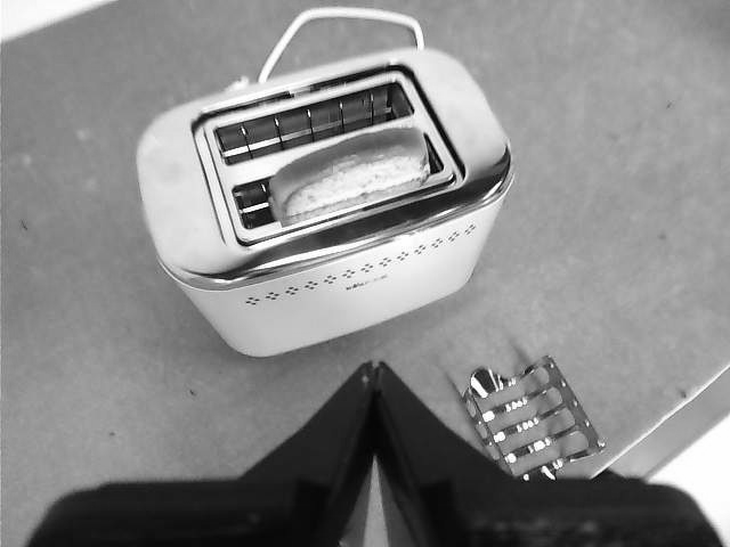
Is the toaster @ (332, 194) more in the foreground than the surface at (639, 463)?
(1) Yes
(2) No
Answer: (1) Yes
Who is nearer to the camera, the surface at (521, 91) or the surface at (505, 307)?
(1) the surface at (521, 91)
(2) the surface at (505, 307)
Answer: (2) the surface at (505, 307)
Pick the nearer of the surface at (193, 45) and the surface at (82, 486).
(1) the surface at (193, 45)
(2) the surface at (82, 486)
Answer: (2) the surface at (82, 486)
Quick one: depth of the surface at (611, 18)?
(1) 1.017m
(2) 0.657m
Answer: (2) 0.657m
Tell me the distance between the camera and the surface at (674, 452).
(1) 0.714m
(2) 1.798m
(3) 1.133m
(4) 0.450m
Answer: (4) 0.450m
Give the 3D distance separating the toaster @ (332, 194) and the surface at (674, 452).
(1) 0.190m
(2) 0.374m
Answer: (2) 0.374m
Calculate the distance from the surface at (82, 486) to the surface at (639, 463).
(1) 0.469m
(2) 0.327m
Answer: (1) 0.469m
